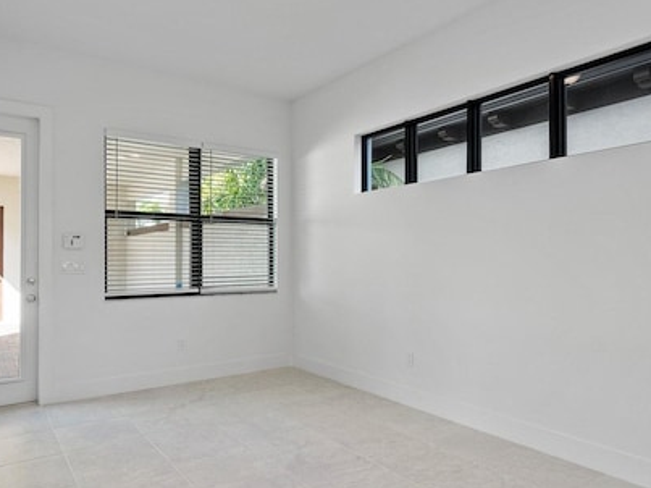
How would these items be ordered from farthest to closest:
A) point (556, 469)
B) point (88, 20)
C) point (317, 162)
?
point (317, 162) > point (88, 20) > point (556, 469)

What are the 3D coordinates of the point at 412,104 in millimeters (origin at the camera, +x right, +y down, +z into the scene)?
(683, -1110, 4104)

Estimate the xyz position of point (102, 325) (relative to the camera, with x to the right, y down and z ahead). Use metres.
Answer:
(-1.93, 0.70, 4.21)

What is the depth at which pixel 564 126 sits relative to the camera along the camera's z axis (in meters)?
3.24

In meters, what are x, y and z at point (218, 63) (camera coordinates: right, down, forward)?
(-0.95, -1.58, 4.42)

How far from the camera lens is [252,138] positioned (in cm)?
518

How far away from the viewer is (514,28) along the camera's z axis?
342 centimetres

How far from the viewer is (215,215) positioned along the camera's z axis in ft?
16.3

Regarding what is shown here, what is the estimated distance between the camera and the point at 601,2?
2.99 metres

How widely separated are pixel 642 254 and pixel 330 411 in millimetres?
2323

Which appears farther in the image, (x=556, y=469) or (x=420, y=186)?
(x=420, y=186)

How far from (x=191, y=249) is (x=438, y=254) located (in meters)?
2.35

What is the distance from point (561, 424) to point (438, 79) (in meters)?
2.52

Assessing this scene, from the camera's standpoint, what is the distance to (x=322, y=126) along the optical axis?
16.6 ft

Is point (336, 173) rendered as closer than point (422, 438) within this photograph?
No

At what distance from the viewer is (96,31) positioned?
375 cm

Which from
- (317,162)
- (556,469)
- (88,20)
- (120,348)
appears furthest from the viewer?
(317,162)

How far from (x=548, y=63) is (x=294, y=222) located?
2.89 meters

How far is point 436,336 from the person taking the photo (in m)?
3.87

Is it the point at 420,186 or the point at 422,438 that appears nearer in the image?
the point at 422,438

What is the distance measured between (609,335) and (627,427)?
0.49m

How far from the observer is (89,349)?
4.12 meters

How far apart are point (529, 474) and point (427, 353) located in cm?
124
